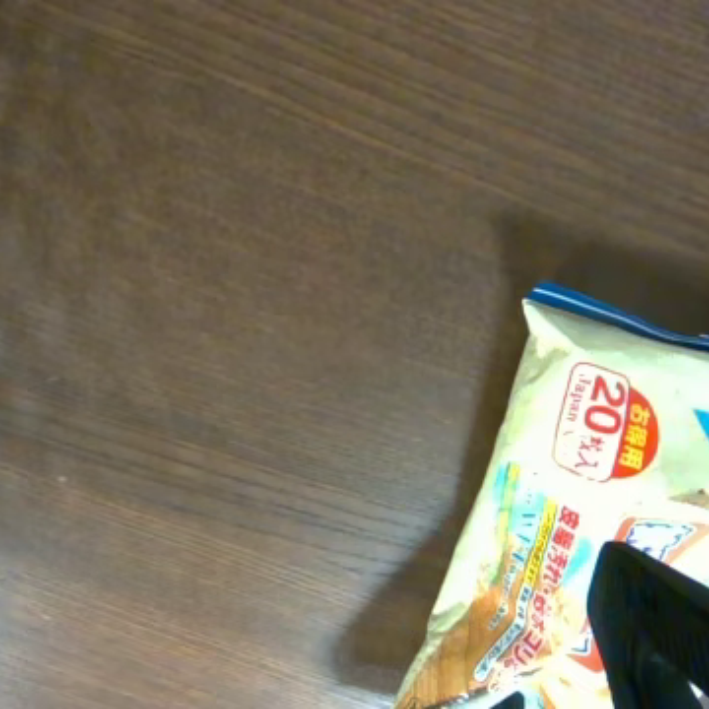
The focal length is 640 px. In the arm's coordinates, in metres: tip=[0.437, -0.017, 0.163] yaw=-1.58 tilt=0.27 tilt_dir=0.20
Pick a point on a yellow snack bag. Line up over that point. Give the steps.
Yellow snack bag: at (680, 442)
Where the gripper would land: (303, 359)
Offset right in the image ≈ 0.128 m
Offset up in the image ≈ -0.017 m
Image right, in the arm's axes = (cos(yaw), sin(yaw)) = (cos(-1.58), sin(-1.58)) = (-0.009, -1.000)
Image up, in the arm's axes = (-sin(yaw), cos(yaw)) = (1.000, -0.009)
Move = offset right · image right + offset up · image up = 0.128 · (-0.009, -1.000) + (-0.017) · (1.000, -0.009) = (-0.018, -0.128) m
New position = tip + move = (0.437, -0.017) + (-0.018, -0.128) = (0.419, -0.145) m
Length of the move = √((-0.018)² + (-0.128)²) = 0.129 m
Lined up already (within 0.02 m)? 0.129 ≥ 0.02, so no
